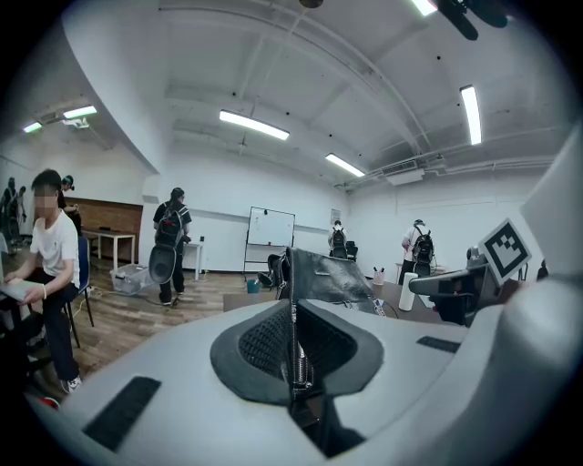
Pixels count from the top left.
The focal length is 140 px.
**Say the depth of point (254, 260). Answer in m.**
Around 3.32 m

**Compute the depth of point (360, 120) in camera coordinates. Answer in m.**
Around 2.15 m

**Which is nearer in depth, point (307, 138) or point (178, 289)?**
Point (178, 289)

**is the camera less than 1 m away from point (246, 263)**
No

**Guess how far point (387, 285) is from the lens. Answer in m.**
Around 0.93 m

